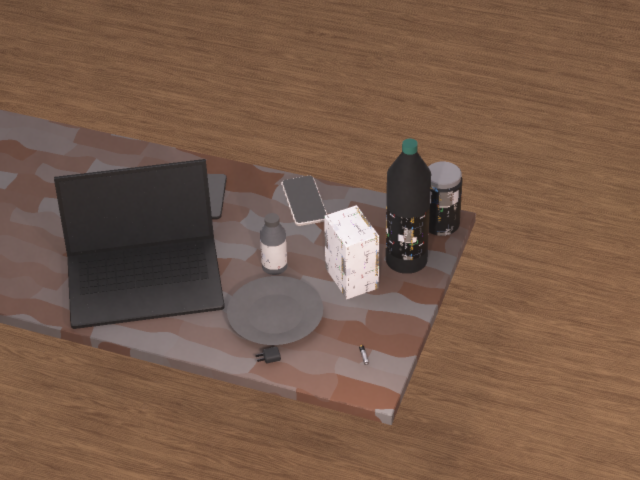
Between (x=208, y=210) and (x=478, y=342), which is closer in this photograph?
(x=208, y=210)

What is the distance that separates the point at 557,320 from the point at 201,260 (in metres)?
1.418

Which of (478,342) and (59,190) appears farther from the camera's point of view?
(478,342)

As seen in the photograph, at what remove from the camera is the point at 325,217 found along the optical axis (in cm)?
285.0

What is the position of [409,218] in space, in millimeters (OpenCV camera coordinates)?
(179, -43, 2832)

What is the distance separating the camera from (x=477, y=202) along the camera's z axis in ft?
14.434

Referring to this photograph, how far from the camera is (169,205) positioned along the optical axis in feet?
9.683

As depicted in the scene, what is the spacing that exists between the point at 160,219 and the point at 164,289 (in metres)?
0.159

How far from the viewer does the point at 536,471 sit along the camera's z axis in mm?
3634

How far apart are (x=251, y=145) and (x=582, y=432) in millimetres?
1520

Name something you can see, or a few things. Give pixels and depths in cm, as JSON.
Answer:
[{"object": "phone", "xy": [304, 200], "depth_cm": 309.9}, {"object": "box", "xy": [351, 252], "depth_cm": 280.2}]

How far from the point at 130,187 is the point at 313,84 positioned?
2027 mm

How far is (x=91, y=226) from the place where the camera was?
2.949m

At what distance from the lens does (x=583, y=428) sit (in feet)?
12.252

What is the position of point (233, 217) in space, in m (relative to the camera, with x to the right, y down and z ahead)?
(-0.188, -0.049, 3.076)

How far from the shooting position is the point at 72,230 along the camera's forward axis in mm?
2947

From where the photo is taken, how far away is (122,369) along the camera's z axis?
3.921 metres
